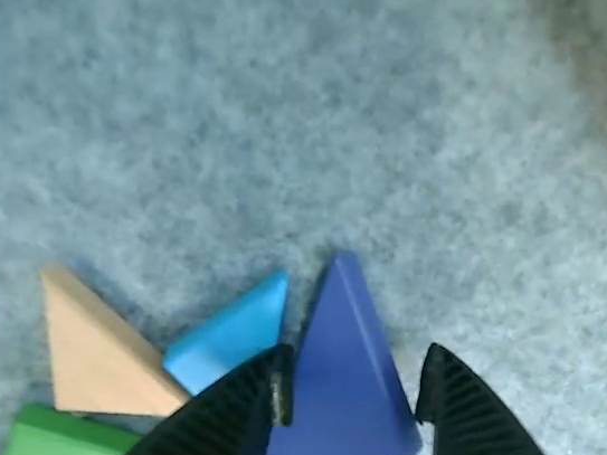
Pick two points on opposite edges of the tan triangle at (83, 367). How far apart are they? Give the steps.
Real span ~ 2.3 cm
Endpoints: (54, 398), (126, 322)
Span in the image = sqrt((126 - 54)**2 + (398 - 322)**2) = 105 px
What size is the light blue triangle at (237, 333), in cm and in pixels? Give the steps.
Real span ~ 3.0 cm
Endpoints: (173, 377), (284, 302)
Span in the image = sqrt((284 - 173)**2 + (377 - 302)**2) = 134 px
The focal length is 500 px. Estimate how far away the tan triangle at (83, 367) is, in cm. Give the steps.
Depth = focal length * real span / span in the image = 500 * 2.3 / 105 = 11.0 cm
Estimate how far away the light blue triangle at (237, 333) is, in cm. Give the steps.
Depth = focal length * real span / span in the image = 500 * 3.0 / 134 = 11.2 cm
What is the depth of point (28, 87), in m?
0.100
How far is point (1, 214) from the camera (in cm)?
10.9
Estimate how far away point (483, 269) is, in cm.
12.3
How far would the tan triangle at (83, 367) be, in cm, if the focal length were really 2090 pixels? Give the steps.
Depth = focal length * real span / span in the image = 2090 * 2.3 / 105 = 45.8 cm
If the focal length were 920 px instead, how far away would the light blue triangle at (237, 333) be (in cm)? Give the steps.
Depth = focal length * real span / span in the image = 920 * 3.0 / 134 = 20.6 cm
